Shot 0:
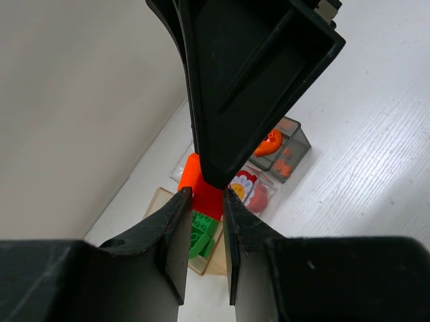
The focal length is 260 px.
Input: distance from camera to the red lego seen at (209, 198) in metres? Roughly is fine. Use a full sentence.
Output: The red lego seen at (209, 198) sits 0.15 metres from the camera.
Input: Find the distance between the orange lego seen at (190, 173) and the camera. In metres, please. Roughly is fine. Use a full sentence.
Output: From the viewpoint of this photo, the orange lego seen at (190, 173) is 0.15 metres away.
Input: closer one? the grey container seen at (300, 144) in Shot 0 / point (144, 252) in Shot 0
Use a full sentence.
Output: Between the grey container seen at (300, 144) in Shot 0 and point (144, 252) in Shot 0, the one more in the foreground is point (144, 252) in Shot 0.
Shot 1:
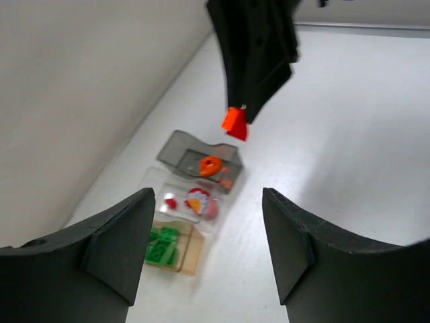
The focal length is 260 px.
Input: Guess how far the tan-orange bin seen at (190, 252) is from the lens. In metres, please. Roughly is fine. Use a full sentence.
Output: The depth of the tan-orange bin seen at (190, 252) is 0.48 metres.
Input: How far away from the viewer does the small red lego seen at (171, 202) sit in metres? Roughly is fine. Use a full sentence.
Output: Measured from the camera, the small red lego seen at (171, 202) is 0.53 metres away.
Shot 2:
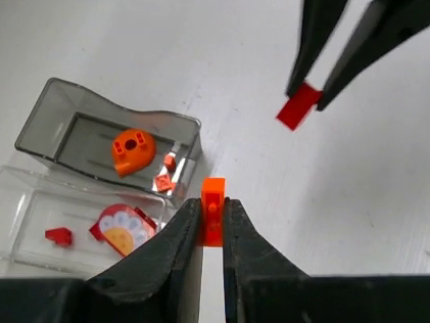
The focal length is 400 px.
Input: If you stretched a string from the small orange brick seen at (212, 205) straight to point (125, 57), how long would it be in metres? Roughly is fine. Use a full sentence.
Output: The distance from the small orange brick seen at (212, 205) to point (125, 57) is 0.38 metres.
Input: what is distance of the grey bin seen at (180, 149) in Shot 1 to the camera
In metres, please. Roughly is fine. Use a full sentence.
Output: The camera sees the grey bin seen at (180, 149) in Shot 1 at a depth of 0.60 metres.
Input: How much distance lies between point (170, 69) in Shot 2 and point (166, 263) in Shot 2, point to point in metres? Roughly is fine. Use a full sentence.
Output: The segment joining point (170, 69) in Shot 2 and point (166, 263) in Shot 2 has a length of 0.41 metres.
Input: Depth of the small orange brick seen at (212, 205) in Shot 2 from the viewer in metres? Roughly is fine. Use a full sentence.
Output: The photo places the small orange brick seen at (212, 205) in Shot 2 at a depth of 0.14 metres.
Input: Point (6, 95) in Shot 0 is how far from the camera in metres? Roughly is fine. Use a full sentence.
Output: Measured from the camera, point (6, 95) in Shot 0 is 0.43 metres away.
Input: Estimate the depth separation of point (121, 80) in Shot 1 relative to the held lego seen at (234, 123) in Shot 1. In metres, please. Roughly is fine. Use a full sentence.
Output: The range offset of point (121, 80) in Shot 1 beyond the held lego seen at (234, 123) in Shot 1 is 0.37 metres.
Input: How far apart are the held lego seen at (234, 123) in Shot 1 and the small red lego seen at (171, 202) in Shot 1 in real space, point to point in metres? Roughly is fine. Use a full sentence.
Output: From the held lego seen at (234, 123) in Shot 1 to the small red lego seen at (171, 202) in Shot 1 it is 0.30 metres.
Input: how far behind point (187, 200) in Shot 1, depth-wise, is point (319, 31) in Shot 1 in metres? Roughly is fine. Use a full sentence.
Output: Relative to point (187, 200) in Shot 1, point (319, 31) in Shot 1 is further back by 0.18 metres.
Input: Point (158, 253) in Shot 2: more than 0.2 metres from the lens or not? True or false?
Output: false
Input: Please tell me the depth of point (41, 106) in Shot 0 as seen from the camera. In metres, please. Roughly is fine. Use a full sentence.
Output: Point (41, 106) in Shot 0 is at a depth of 0.47 metres.
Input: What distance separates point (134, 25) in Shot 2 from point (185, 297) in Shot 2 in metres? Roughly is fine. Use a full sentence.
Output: distance from point (134, 25) in Shot 2 to point (185, 297) in Shot 2 is roughly 0.46 metres
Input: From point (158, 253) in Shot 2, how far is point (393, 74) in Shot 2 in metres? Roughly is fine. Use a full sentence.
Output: The segment joining point (158, 253) in Shot 2 and point (393, 74) in Shot 2 has a length of 0.44 metres.
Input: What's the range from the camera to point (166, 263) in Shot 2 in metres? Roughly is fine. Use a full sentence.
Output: The camera's distance to point (166, 263) in Shot 2 comes out to 0.09 metres.
